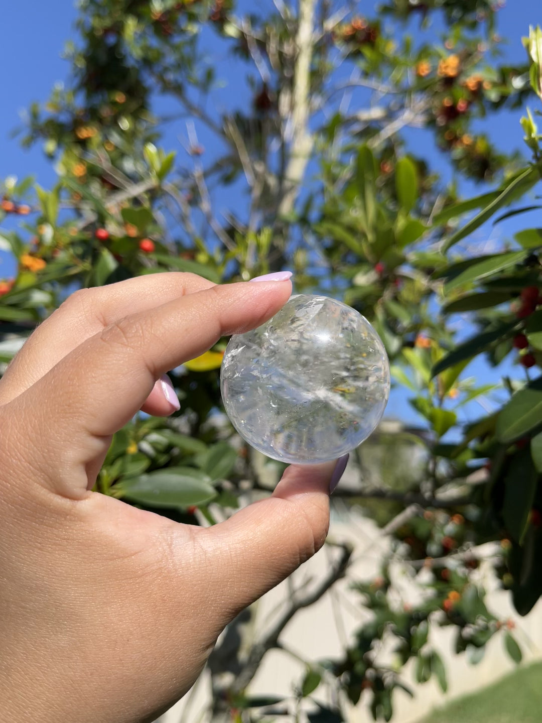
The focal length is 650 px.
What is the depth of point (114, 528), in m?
0.172
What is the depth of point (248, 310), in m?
0.190
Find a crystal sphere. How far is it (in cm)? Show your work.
Position in the image: (305, 381)
Edges: (236, 429), (376, 333)
Apparent span = √((376 − 236)² + (429 − 333)²) = 170 px
True span ≈ 5.0 cm
Depth = focal length × true span ÷ apparent span = 650 × 5.0 ÷ 170 = 19.1 cm
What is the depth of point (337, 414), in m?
0.190
